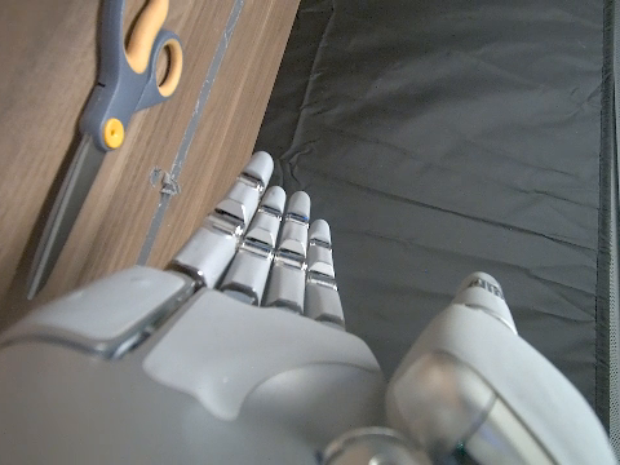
Find the scissors and give the pixel.
(110,116)

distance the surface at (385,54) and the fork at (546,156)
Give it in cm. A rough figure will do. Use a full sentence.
No fork in view, so I can't say.

So how far is the surface at (194,142) from the surface at (129,137) in cm? A rough figure will do. Use a full sentence.
In the real scene, the surface at (194,142) and the surface at (129,137) are separated by 11 centimetres, point to point.

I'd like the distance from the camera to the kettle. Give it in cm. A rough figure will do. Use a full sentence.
No kettle in view, so I can't say.

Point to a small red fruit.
This image doesn't seem to have a small red fruit in it.

